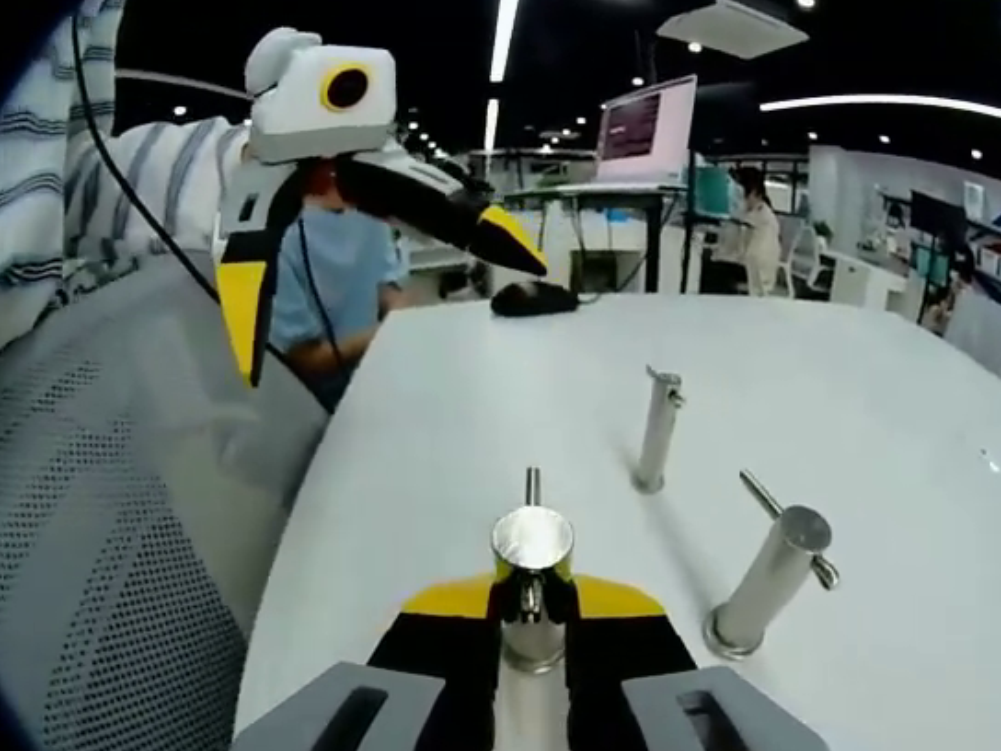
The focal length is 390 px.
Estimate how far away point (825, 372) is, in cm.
32.4
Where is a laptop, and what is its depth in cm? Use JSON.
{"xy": [644, 133], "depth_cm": 64.0}
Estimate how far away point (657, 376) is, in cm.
17.4
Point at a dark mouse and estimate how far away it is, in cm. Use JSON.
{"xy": [534, 299], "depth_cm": 46.5}
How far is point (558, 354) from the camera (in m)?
0.359
